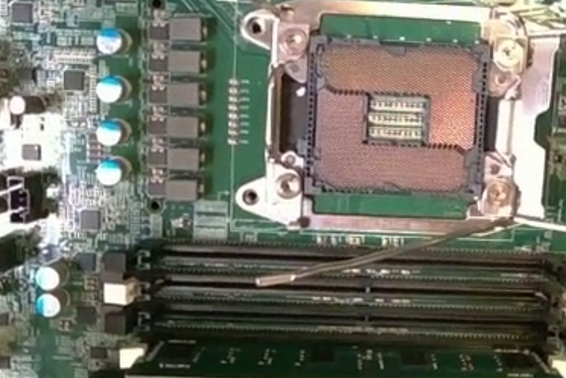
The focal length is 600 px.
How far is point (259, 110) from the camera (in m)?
0.199
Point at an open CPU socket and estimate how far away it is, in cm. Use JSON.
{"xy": [388, 116], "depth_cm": 20.0}
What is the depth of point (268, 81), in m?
0.194
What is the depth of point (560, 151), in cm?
20.4
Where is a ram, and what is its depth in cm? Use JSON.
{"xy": [350, 363], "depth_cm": 19.1}
